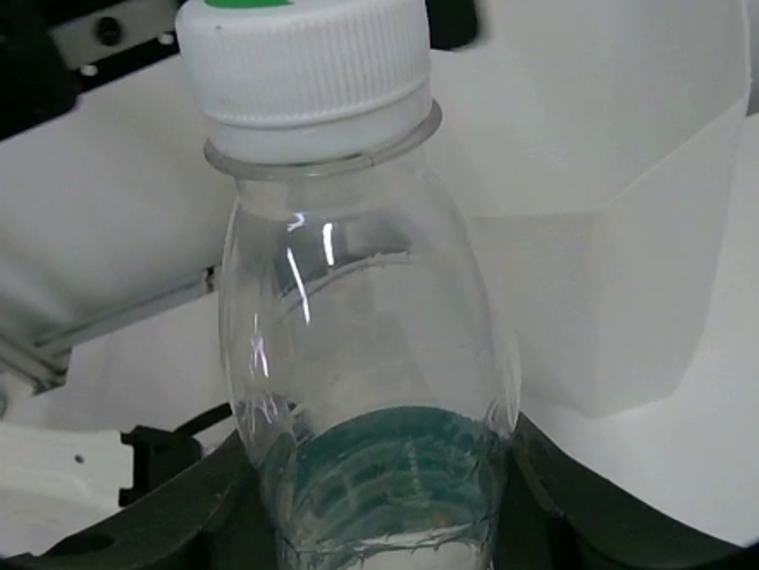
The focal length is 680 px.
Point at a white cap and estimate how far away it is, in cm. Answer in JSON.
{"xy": [308, 57], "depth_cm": 7.4}
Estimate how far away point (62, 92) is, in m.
0.15
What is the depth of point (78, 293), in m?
0.82
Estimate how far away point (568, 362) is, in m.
0.45
